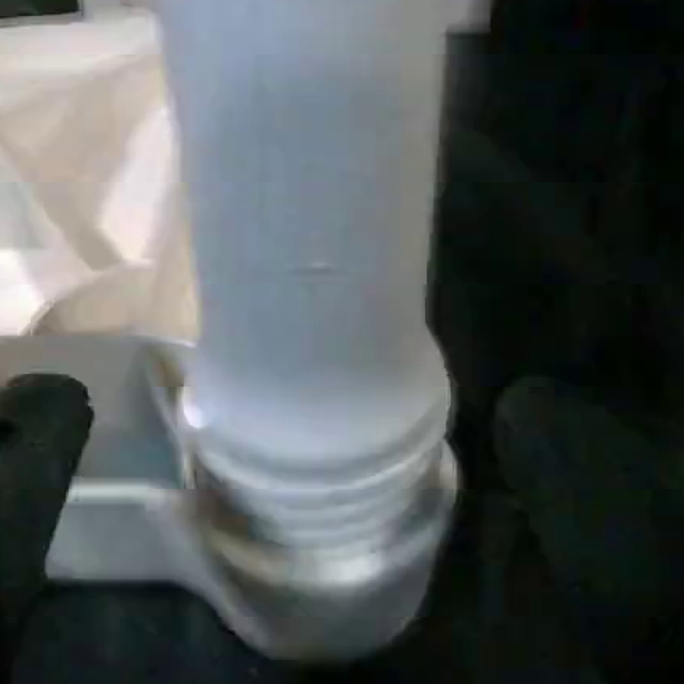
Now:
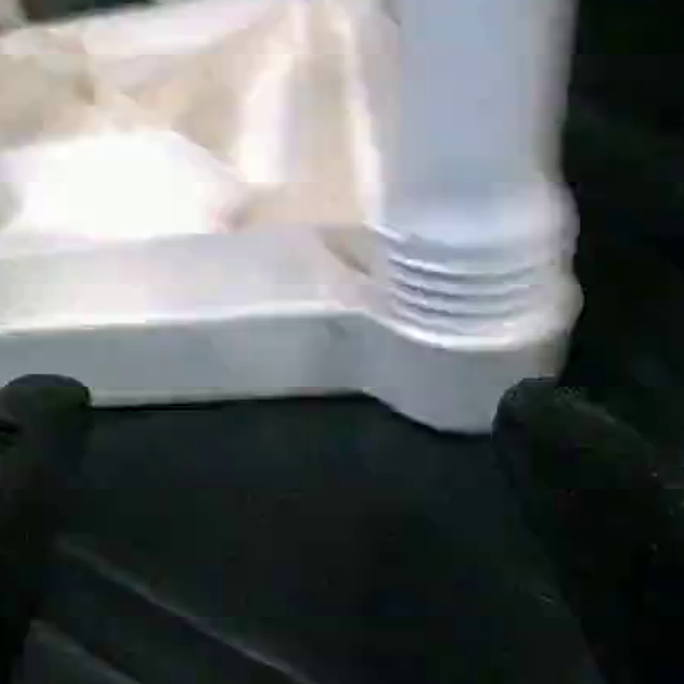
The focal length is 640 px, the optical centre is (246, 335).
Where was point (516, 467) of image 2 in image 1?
on the gripper
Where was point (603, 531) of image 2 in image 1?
on the gripper
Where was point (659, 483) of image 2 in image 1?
on the gripper
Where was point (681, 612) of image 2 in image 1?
on the gripper
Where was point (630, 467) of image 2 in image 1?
on the gripper
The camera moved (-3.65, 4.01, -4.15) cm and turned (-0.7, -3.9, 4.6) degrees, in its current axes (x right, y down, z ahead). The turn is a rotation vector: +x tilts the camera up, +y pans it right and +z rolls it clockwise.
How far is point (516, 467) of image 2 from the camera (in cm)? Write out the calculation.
In image 1: it moves with the camera, so can't triangulate
Estimated depth ≈ 8.7 cm
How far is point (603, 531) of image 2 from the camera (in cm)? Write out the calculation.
In image 1: it moves with the camera, so can't triangulate
Estimated depth ≈ 6.9 cm
